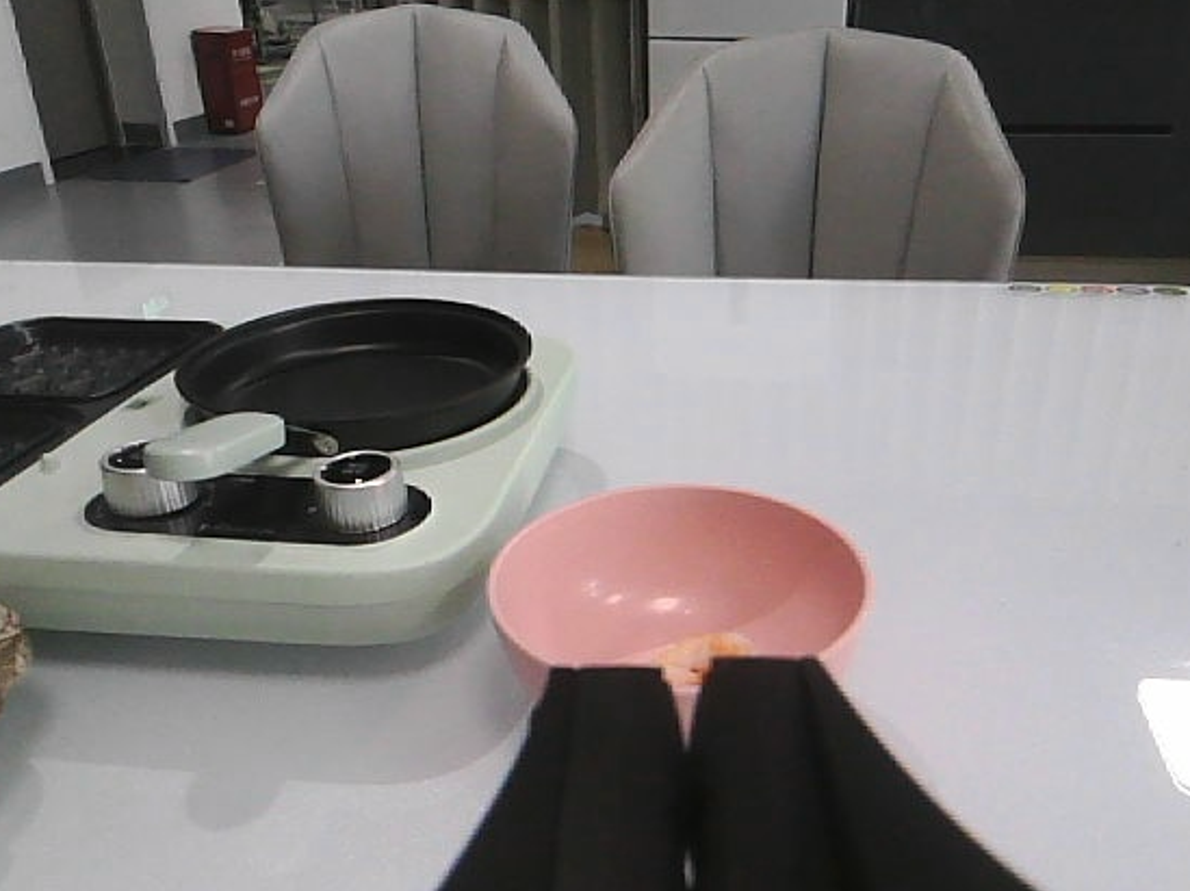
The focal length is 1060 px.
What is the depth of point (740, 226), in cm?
132.3
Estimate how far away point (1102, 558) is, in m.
0.492
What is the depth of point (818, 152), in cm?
131.7
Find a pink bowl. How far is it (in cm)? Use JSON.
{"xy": [631, 573], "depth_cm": 42.1}
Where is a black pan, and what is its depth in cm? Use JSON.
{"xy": [371, 373], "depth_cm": 55.5}
